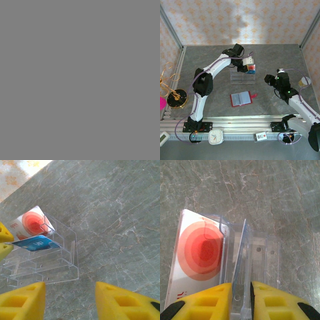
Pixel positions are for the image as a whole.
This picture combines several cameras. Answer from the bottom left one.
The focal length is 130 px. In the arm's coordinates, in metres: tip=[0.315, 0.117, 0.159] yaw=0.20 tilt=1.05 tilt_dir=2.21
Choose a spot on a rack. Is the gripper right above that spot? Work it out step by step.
Rack: pixel (62, 266)
Going straight down, the gripper lands at: (126, 294)
Gap right in the picture ≈ -0.124 m
Gap up in the picture ≈ 0.059 m
Picture right, in the arm's axes = (cos(yaw), sin(yaw)) = (cos(0.20), sin(0.20)) = (0.980, 0.199)
Picture up, in the arm's axes = (-sin(yaw), cos(yaw)) = (-0.199, 0.980)
Move = gap right × picture right + gap up × picture up = -0.124 × (0.980, 0.199) + 0.059 × (-0.199, 0.980) = (-0.133, 0.033) m
New position = tip + move = (0.315, 0.117) + (-0.133, 0.033) = (0.182, 0.150) m
Distance to move = √((-0.133)² + 0.033²) = 0.137 m
Lined up (within 0.02 m)? 0.137 ≥ 0.02, so no
